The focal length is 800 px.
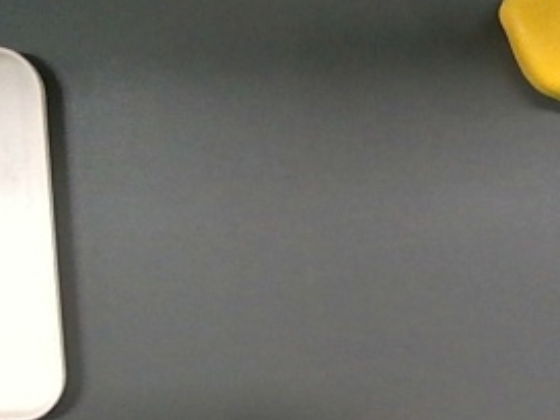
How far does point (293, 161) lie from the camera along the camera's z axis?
57.1 cm

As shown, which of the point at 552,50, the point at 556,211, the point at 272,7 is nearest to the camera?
the point at 552,50

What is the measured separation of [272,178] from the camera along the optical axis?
57.4 centimetres

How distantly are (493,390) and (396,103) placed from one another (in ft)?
0.701

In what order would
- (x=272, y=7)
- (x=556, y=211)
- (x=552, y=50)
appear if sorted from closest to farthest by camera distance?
(x=552, y=50) → (x=556, y=211) → (x=272, y=7)

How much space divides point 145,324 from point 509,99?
0.306 m

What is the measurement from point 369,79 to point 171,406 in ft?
0.904

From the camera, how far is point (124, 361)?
0.597m

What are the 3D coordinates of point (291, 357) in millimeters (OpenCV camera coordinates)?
(9, 106, 571)

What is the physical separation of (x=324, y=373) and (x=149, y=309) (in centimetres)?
13.5

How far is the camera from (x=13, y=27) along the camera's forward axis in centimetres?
61.2

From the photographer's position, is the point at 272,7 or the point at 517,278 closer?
the point at 517,278

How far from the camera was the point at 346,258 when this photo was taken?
563 mm

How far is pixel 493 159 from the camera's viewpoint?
1.781 ft

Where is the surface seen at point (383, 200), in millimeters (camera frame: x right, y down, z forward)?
(74, -6, 558)

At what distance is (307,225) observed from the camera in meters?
0.569

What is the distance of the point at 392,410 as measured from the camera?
0.556 m

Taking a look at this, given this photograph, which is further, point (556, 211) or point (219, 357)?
point (219, 357)

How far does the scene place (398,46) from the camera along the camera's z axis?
1.826 feet

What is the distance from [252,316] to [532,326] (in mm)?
200

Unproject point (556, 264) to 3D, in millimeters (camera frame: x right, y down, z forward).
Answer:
(193, 38, 533)

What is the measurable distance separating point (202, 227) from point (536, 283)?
240 mm
